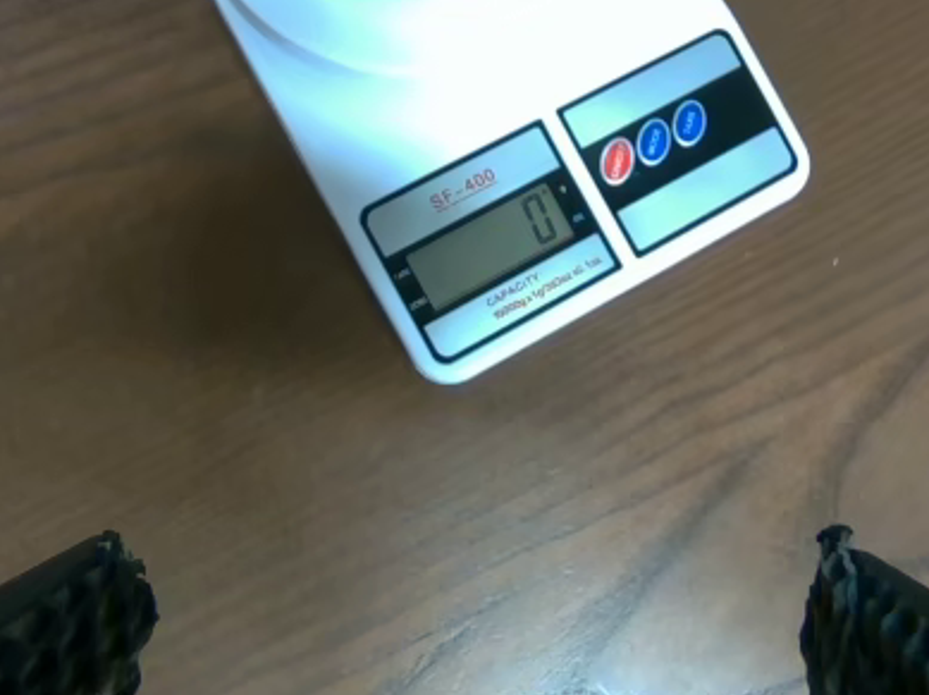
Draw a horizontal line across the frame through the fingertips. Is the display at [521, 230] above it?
Yes.
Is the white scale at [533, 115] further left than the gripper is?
No.
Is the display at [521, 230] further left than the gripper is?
No.
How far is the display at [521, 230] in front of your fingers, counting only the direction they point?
16.5 centimeters.
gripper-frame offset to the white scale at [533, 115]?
Right by 1.7 centimeters, up by 2.0 centimeters, forward by 18.5 centimeters.
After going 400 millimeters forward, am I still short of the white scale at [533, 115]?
No.
